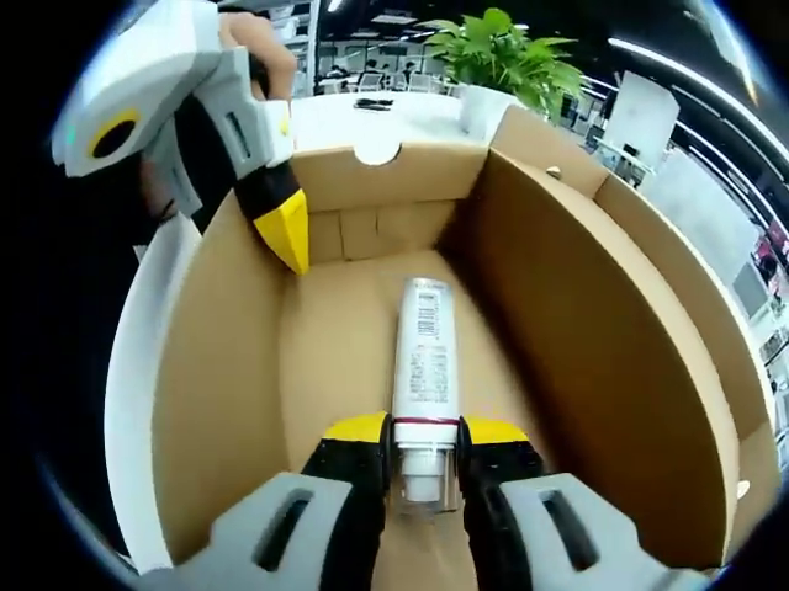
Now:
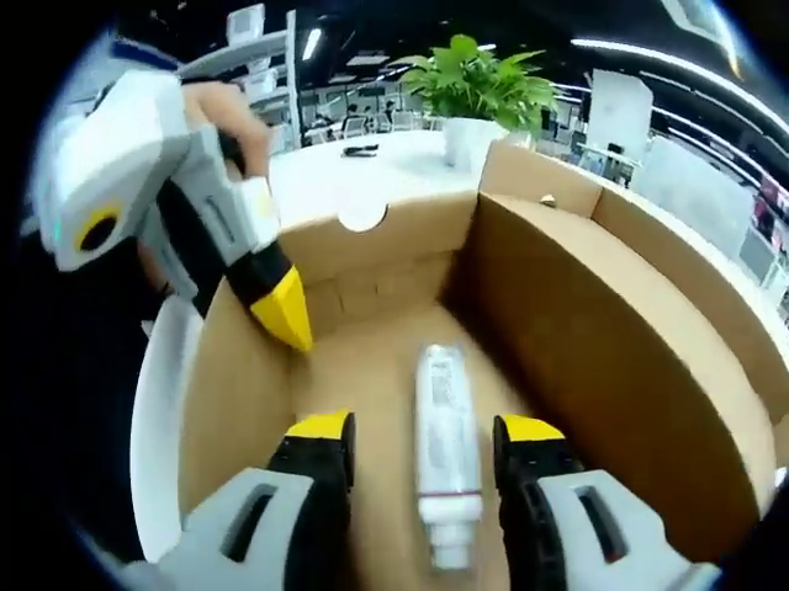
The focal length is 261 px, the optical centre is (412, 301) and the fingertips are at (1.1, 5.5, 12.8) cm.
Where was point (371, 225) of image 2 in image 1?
[383, 161]
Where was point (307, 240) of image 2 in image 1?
[318, 168]
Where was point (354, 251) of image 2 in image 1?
[362, 185]
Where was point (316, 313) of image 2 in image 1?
[315, 241]
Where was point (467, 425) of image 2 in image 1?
[447, 359]
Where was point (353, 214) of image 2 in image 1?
[364, 148]
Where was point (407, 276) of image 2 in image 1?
[408, 219]
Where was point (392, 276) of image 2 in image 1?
[394, 217]
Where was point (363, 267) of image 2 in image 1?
[367, 203]
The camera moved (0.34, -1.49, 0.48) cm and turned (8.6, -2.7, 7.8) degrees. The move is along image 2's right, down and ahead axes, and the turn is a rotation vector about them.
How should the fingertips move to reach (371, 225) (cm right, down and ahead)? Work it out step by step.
Same point in image 1: (383, 161)
Lens distortion: too large to triangulate
Depth by eye ≈ 14.6 cm
Right of the camera ≈ -2.4 cm
Down from the camera ≈ -4.4 cm
From the fingertips = (right, down, depth) - fingertips = (-2.4, -4.4, 14.6) - (1.1, 5.5, 12.8) = (-3.5, -9.9, 1.8) cm
Would closing now pinch that exact spot? no
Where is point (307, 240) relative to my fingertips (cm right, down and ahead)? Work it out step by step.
Same point in image 1: (318, 168)
Lens distortion: too large to triangulate
Depth by eye ≈ 13.5 cm
Right of the camera ≈ -5.9 cm
Down from the camera ≈ -3.4 cm
From the fingertips = (right, down, depth) - fingertips = (-5.9, -3.4, 13.5) - (1.1, 5.5, 12.8) = (-7.0, -8.9, 0.7) cm
Would closing now pinch that exact spot? no
